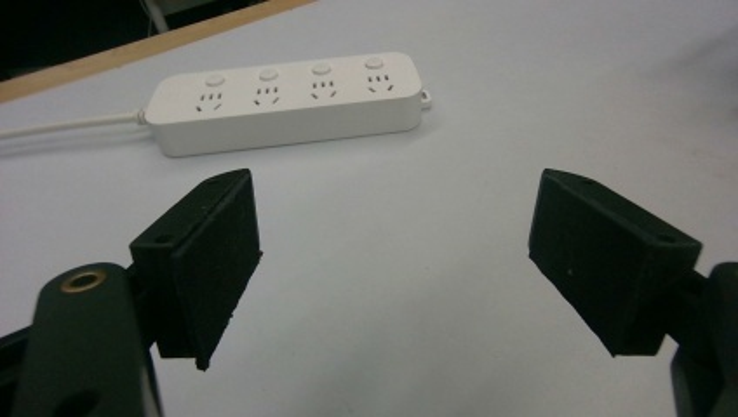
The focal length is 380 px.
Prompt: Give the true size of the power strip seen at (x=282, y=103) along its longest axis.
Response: roughly 20.2 cm

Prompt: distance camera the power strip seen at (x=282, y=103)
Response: roughly 27.3 cm

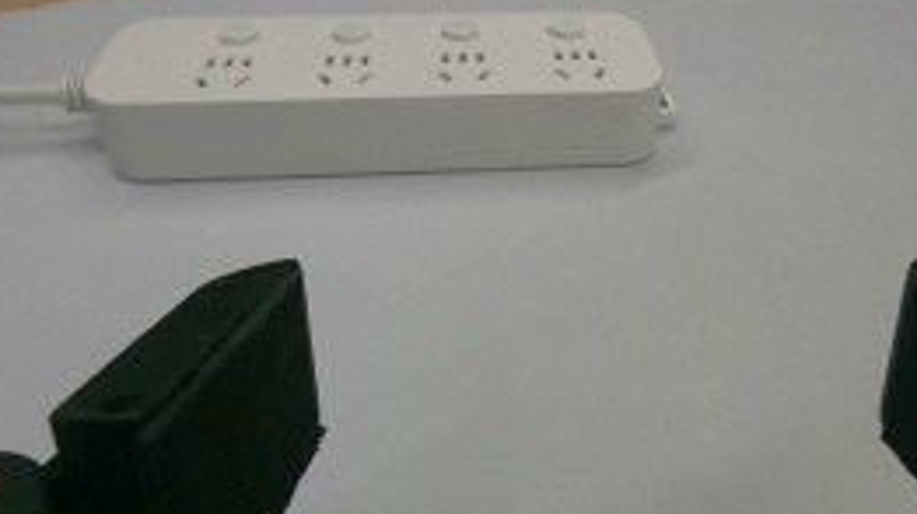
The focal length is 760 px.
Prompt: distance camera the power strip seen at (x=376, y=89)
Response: roughly 26.4 cm

